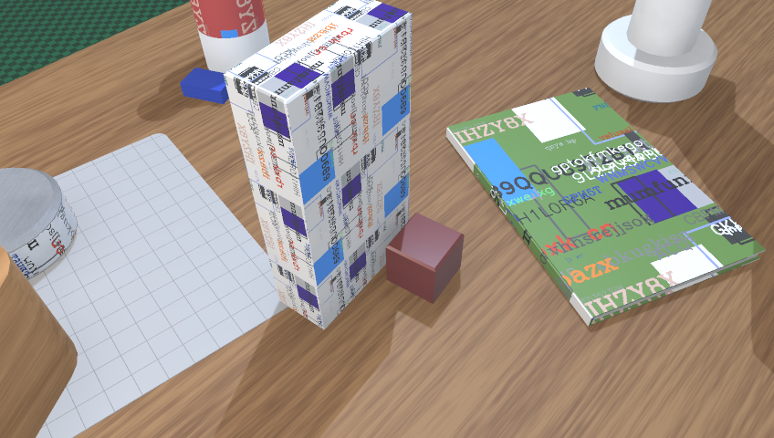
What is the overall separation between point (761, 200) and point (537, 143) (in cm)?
16.2

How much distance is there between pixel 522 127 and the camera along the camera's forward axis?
0.484 metres

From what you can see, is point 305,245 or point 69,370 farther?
point 69,370

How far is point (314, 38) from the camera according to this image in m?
0.281

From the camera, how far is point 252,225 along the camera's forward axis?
1.412 feet

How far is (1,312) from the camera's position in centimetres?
29.2

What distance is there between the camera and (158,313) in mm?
381

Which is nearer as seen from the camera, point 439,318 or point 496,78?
point 439,318

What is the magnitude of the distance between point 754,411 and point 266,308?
28.2cm

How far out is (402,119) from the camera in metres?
0.335

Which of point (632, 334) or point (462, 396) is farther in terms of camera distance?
point (632, 334)

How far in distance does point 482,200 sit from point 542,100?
0.396 feet

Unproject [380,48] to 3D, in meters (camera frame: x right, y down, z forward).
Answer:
(-0.003, -0.079, 0.287)

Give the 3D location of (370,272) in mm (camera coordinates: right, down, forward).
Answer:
(-11, 34, 389)

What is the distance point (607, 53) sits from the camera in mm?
519

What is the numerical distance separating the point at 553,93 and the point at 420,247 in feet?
0.782

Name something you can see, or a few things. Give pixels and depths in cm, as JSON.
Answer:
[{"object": "book", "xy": [600, 203], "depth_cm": 42.6}, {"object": "cube", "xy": [423, 257], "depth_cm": 36.4}]

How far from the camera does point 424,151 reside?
1.577 ft
